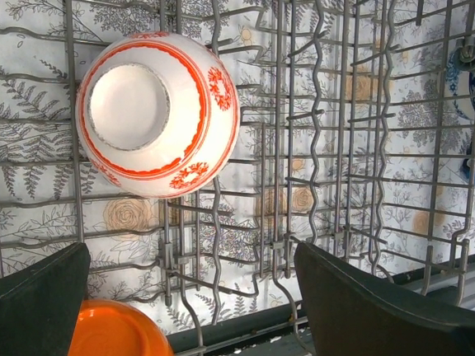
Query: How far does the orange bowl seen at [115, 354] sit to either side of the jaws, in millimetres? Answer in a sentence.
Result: I need to move sideways to line up with the orange bowl seen at [115, 354], and the move is 45 millimetres to the left.
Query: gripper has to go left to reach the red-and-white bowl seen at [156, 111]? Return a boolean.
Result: True
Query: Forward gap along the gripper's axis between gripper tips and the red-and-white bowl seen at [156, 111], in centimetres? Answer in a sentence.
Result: The fingertips would draw level with the red-and-white bowl seen at [156, 111] after a forward move of 7.9 centimetres.
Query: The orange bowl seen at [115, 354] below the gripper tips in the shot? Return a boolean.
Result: True.
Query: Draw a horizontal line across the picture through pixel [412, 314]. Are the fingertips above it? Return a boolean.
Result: True.
